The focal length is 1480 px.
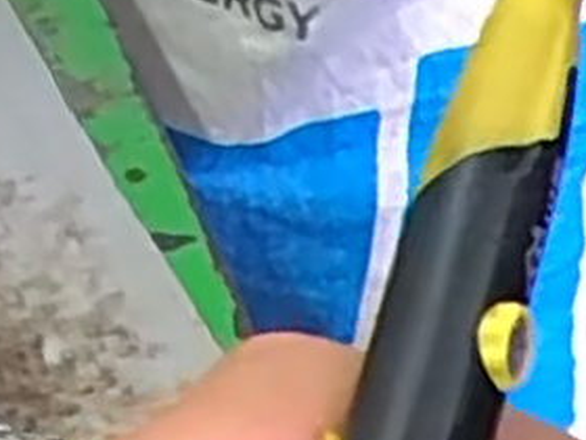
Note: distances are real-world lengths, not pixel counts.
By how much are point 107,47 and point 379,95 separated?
259 millimetres

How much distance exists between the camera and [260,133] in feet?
2.143

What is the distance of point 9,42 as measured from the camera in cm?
40.6

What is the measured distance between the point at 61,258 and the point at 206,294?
0.109ft

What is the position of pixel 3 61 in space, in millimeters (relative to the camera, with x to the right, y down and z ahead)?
(-77, -42, 393)

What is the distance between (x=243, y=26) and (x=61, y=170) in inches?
10.95

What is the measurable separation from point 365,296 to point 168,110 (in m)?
0.134

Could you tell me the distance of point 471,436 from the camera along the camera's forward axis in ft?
0.595

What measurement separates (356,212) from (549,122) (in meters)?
0.485

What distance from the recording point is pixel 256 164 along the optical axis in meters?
0.665

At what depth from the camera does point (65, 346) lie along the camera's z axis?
295 millimetres

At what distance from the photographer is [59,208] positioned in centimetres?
33.6

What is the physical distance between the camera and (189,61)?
2.097 ft

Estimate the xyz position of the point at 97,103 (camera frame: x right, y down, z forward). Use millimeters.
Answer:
(-52, -31, 396)

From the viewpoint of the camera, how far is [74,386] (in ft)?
0.936

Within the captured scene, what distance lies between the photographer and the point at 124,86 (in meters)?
0.403

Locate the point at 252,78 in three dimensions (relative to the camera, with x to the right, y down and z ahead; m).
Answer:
(-0.017, -0.059, 0.622)

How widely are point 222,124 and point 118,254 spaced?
1.060 ft
